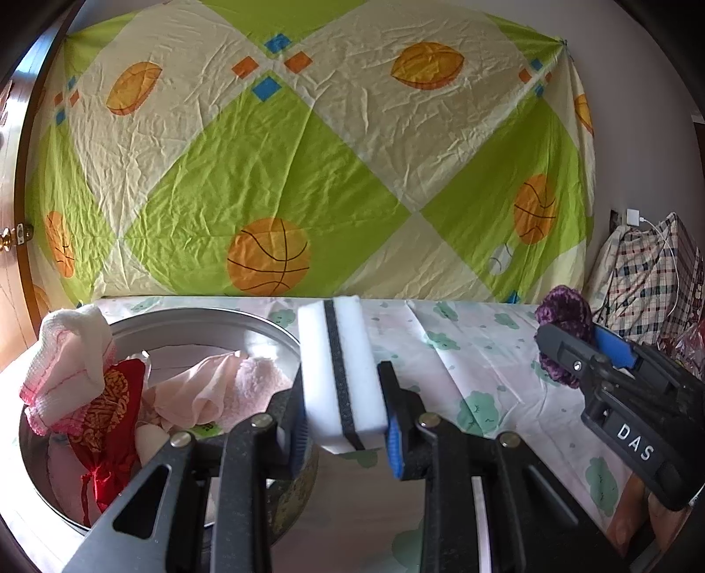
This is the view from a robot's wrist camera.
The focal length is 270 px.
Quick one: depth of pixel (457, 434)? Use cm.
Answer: ~6.6 centimetres.
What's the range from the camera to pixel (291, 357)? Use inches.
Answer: ~9.4 inches.
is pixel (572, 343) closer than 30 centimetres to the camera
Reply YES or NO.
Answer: YES.
